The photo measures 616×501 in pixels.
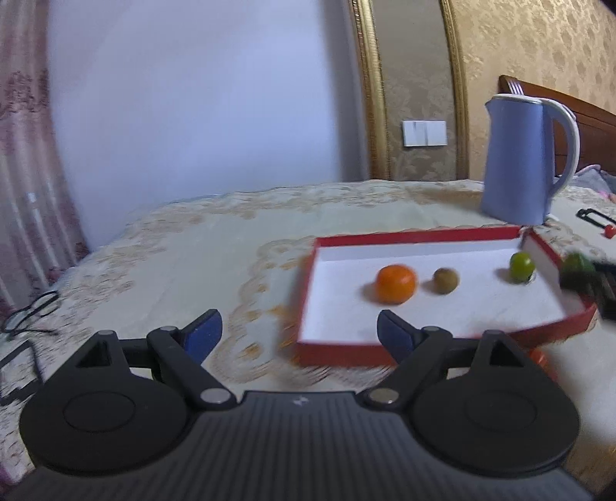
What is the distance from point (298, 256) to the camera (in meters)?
0.41

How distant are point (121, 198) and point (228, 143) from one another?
0.49m

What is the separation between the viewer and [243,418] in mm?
54

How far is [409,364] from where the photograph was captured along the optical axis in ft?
0.24

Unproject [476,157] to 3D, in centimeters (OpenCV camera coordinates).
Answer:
(69.9, -33.8, 94.5)

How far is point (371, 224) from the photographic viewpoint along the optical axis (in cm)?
47.5

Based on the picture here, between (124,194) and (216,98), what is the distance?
51.6cm

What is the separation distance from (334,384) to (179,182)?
37.67 inches

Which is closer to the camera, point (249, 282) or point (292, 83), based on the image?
point (249, 282)

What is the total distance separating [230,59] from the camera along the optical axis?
0.81 metres

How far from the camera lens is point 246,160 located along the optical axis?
0.97 metres

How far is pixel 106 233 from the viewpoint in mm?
1027

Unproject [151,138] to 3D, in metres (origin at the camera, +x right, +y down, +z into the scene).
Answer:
(-0.540, -0.382, 0.899)

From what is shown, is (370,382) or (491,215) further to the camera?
(491,215)

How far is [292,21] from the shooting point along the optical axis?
76.9 centimetres

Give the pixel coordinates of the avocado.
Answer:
(578, 266)

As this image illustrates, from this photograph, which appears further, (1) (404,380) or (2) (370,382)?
(2) (370,382)

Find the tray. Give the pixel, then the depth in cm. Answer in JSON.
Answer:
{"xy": [416, 236], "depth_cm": 35.8}

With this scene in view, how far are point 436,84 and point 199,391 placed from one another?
107.0 centimetres
